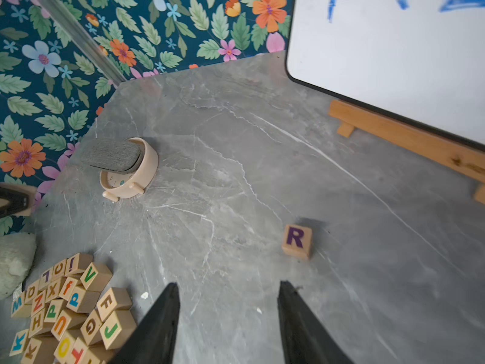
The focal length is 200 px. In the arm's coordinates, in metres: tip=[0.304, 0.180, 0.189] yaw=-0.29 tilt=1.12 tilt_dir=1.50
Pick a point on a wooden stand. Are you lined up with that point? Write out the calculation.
Wooden stand: at (448, 152)
Spot straight below the gripper: (287, 315)
Gap right in the image ≈ 0.181 m
Gap up in the image ≈ 0.120 m
Image right, in the arm's axes = (cos(yaw), sin(yaw)) = (cos(-0.29), sin(-0.29)) = (0.958, -0.286)
Image up, in the arm's axes = (-sin(yaw), cos(yaw)) = (0.286, 0.958)
Move = gap right × image right + gap up × image up = 0.181 × (0.958, -0.286) + 0.120 × (0.286, 0.958) = (0.208, 0.063) m
New position = tip + move = (0.304, 0.180) + (0.208, 0.063) = (0.512, 0.243) m
Length of the move = √(0.208² + 0.063²) = 0.217 m
Lined up (within 0.02 m)? 0.217 ≥ 0.02, so no
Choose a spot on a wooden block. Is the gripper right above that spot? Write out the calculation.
Wooden block: at (296, 243)
Spot straight below the gripper: (287, 315)
Gap right in the image ≈ 0.027 m
Gap up in the image ≈ 0.063 m
Image right, in the arm's axes = (cos(yaw), sin(yaw)) = (cos(-0.29), sin(-0.29)) = (0.958, -0.286)
Image up, in the arm's axes = (-sin(yaw), cos(yaw)) = (0.286, 0.958)
Move = gap right × image right + gap up × image up = 0.027 × (0.958, -0.286) + 0.063 × (0.286, 0.958) = (0.044, 0.053) m
New position = tip + move = (0.304, 0.180) + (0.044, 0.053) = (0.348, 0.233) m
Length of the move = √(0.044² + 0.053²) = 0.069 m
Lined up (within 0.02 m)? 0.069 ≥ 0.02, so no
